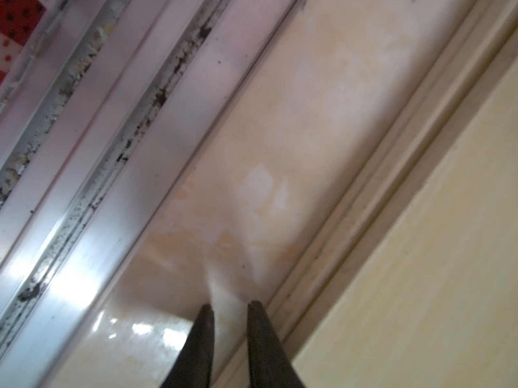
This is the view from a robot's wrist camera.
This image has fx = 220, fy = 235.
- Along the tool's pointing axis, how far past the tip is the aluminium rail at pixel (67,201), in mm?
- 17 millimeters along the approach axis.
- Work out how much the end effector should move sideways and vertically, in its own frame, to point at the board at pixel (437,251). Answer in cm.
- Go 9.5 centimeters right and 2.0 centimeters up.
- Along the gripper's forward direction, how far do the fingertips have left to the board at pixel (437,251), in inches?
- 0.6 inches.
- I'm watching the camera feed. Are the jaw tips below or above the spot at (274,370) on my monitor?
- The jaw tips appear above the spot at (274,370) in the image.
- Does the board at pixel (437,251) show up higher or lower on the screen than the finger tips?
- In the image, the board at pixel (437,251) appears higher than the finger tips.
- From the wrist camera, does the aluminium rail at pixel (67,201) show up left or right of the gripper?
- Left!
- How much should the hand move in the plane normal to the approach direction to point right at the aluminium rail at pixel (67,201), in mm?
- Go 68 millimeters left and 44 millimeters up.
